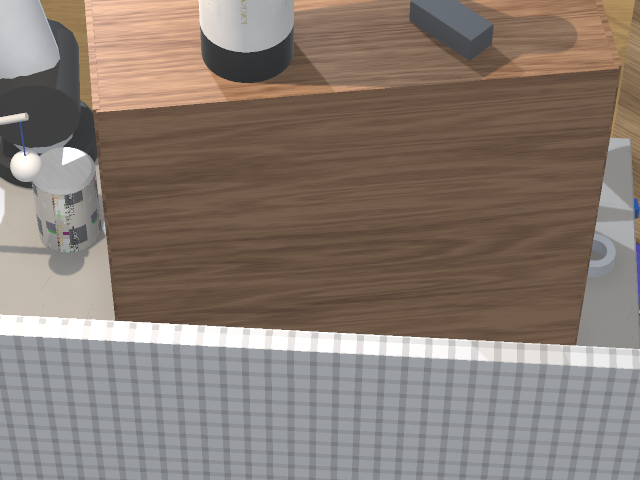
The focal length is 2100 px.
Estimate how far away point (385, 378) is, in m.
1.644
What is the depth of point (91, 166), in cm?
240.6
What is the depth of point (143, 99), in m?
1.948
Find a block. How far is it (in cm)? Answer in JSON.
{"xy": [453, 25], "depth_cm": 197.7}
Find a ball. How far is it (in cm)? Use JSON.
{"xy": [26, 166], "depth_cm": 227.1}
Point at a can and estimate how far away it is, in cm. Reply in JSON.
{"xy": [67, 200], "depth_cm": 239.1}
